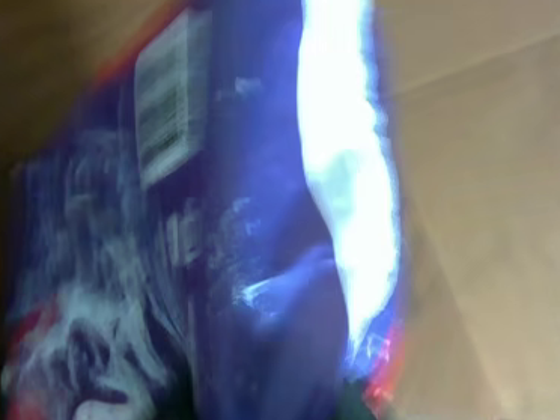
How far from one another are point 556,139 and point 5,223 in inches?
15.09

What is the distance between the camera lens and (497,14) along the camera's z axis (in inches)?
14.11

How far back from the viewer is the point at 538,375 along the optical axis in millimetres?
516

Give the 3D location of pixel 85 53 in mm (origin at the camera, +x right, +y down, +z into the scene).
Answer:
(-84, -67, 208)

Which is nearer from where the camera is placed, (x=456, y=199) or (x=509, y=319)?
(x=456, y=199)

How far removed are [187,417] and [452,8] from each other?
1.221ft

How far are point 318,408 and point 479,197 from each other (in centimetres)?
40.2

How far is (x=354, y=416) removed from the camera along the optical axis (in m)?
0.071

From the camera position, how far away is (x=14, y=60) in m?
0.180

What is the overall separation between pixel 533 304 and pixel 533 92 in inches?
8.23

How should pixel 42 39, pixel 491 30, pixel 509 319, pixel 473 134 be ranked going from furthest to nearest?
pixel 509 319 > pixel 473 134 > pixel 491 30 > pixel 42 39

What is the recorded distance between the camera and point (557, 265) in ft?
1.450

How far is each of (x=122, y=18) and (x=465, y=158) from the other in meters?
0.303

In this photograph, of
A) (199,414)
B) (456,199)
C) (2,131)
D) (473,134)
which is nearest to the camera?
(199,414)

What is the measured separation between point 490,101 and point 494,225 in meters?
0.114

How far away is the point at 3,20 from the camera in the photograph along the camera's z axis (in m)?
0.180

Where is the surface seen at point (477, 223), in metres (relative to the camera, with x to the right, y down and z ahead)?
(0.177, 0.012, 0.447)

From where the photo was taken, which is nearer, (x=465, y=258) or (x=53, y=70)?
(x=53, y=70)

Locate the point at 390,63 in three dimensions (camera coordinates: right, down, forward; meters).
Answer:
(0.089, -0.118, 0.405)

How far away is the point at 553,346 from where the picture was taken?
49.0 centimetres

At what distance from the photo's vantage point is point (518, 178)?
1.354 feet

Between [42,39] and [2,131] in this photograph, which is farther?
[42,39]

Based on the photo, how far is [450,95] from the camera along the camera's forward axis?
15.72 inches
